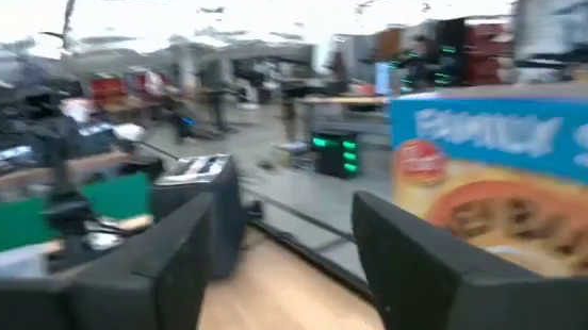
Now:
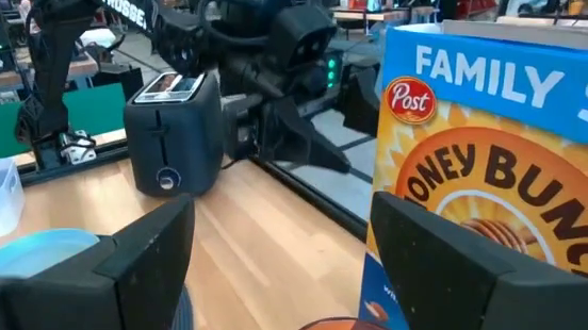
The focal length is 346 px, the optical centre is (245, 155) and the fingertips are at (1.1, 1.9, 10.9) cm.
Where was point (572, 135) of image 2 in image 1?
[578, 179]
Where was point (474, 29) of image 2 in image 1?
[470, 93]
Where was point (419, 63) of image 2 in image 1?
[423, 126]
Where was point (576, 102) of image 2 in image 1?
[573, 147]
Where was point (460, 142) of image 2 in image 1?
[475, 197]
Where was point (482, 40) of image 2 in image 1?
[475, 102]
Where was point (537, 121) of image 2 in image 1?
[542, 169]
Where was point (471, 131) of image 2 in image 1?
[483, 186]
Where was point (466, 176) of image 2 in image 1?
[486, 232]
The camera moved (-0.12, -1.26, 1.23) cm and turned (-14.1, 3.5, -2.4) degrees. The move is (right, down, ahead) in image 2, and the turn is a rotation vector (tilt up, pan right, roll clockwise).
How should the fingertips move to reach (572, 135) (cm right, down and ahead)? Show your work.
Same point in image 1: (578, 179)
Lens distortion: small
With the camera's turn undone = (578, 179) rotated by (14.1, -3.5, 2.4) degrees = (543, 107)
Disparity in x = 543 - 572 = -29 px
Pixels from centre = 543 - 245 = 298 px
Depth = (focal length * move right - pixels from centre * move ahead) / disparity = (346 * (-0.12) - 298 * 1.23) / (-29) = (-41.52 - 366.54) / (-29) = -408.06 / (-29) = 14.1 cm
Right of the camera ~ 13.5 cm
Down from the camera ~ -0.8 cm
From the fingertips = (right, down, depth) - fingertips = (13.5, -0.8, 14.1) - (1.1, 1.9, 10.9) = (12.4, -2.7, 3.2) cm
Is that point where the fingertips would close? no
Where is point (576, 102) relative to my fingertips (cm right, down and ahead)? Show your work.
Same point in image 1: (573, 147)
Lens distortion: small
With the camera's turn undone = (573, 147) rotated by (14.1, -3.5, 2.4) degrees = (546, 76)
Disparity in x = 546 - 576 = -30 px
Pixels from centre = 546 - 245 = 301 px
Depth = (focal length * move right - pixels from centre * move ahead) / disparity = (346 * (-0.12) - 301 * 1.23) / (-30) = (-41.52 - 370.23) / (-30) = -411.75 / (-30) = 13.7 cm
Right of the camera = (x - centre x) * depth / focal length = (576 - 245) * 13.7 / 346 = 13.1 cm
Down from the camera = (y - centre y) * depth / focal length = (102 - 155) * 13.7 / 346 = -2.1 cm
From the fingertips = (right, down, depth) - fingertips = (13.1, -2.1, 13.7) - (1.1, 1.9, 10.9) = (12.0, -4.0, 2.8) cm
Is that point where the fingertips would close? no
